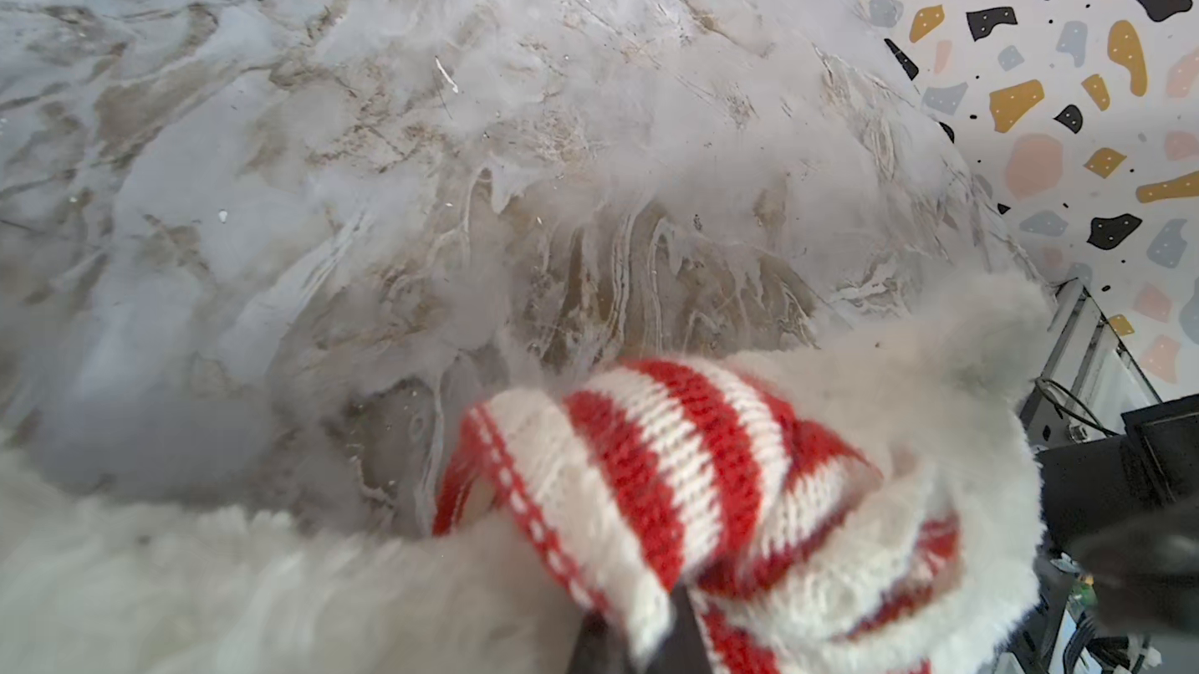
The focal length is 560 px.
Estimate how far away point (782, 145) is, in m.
0.390
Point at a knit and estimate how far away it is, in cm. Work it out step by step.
Pixel: (665, 479)
Edge pixels: (641, 663), (782, 396)
Apparent size = √((782 − 641)² + (663 − 396)²) = 302 px
Real size ≈ 4.2 cm
Depth = focal length × real size / apparent size = 560 × 4.2 / 302 = 7.8 cm
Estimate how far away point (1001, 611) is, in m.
0.099
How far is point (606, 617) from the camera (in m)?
0.074
